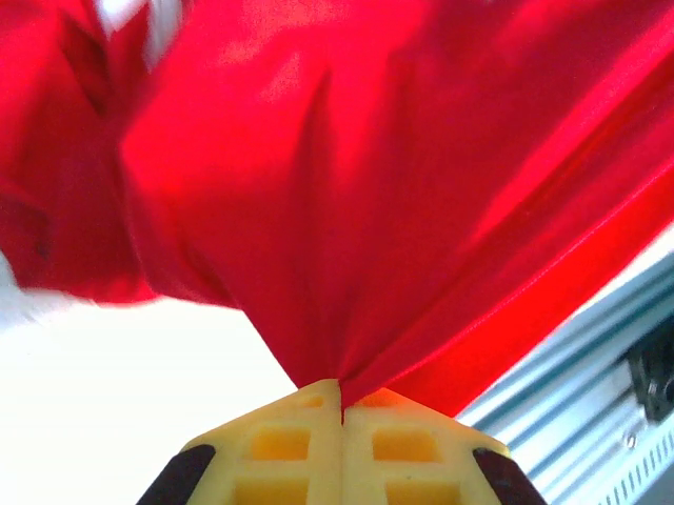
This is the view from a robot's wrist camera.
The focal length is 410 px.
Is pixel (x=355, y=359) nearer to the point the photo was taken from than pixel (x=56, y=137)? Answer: yes
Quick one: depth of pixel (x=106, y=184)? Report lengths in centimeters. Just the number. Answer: 15.7
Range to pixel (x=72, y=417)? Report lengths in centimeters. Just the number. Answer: 17.2
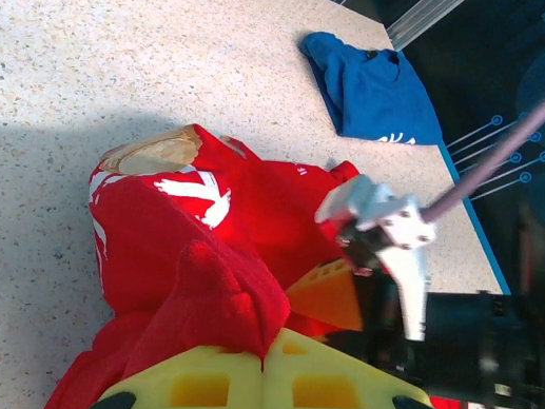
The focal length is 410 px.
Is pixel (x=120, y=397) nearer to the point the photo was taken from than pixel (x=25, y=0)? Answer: yes
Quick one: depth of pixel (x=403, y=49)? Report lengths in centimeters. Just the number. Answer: 84.3
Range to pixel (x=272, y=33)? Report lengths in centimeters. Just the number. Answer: 55.2
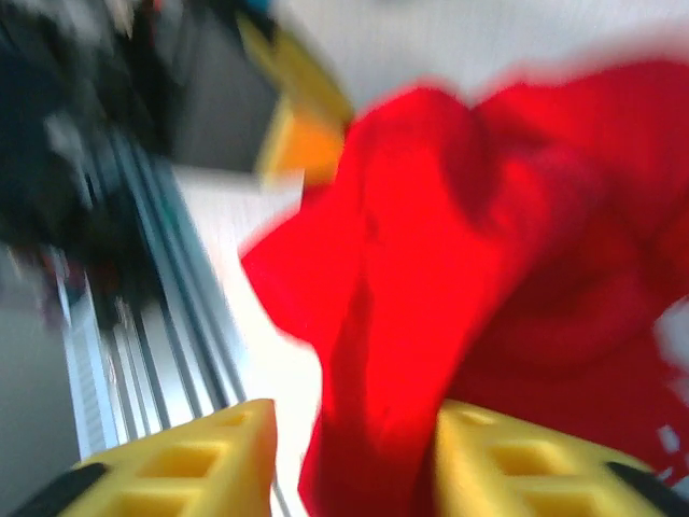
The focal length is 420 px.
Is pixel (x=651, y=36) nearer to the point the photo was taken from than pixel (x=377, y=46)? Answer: yes
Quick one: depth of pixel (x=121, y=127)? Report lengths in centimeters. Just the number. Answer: 15.8
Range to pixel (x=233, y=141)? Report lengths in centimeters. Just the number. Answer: 16.0
